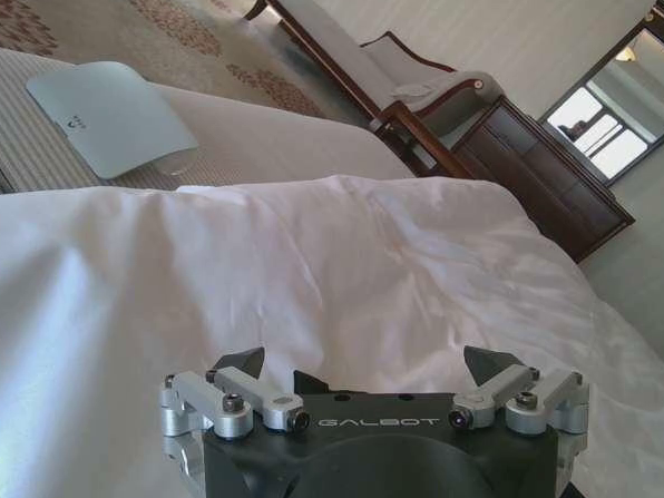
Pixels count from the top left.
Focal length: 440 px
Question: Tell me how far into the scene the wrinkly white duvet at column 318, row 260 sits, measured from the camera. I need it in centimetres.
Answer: About 38.6 cm.

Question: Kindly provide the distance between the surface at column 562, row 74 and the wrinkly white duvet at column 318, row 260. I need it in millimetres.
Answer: About 3308 mm.

